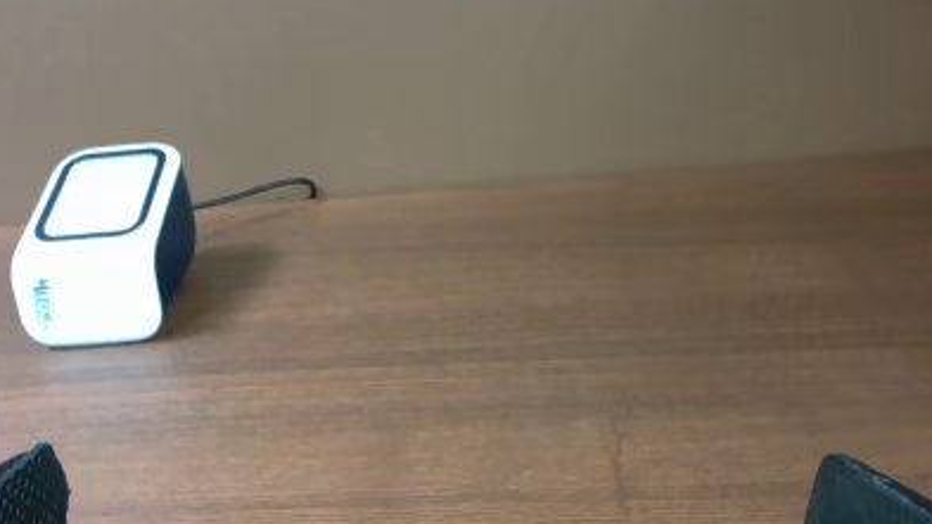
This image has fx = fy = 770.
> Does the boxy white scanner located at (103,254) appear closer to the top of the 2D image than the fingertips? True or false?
True.
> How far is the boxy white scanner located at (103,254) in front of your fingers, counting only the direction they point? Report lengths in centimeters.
Around 33.0 centimeters forward.
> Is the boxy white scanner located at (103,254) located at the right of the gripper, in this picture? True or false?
False.
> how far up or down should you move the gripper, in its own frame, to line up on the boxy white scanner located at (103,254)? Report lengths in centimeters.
Shift 14.3 centimeters down.
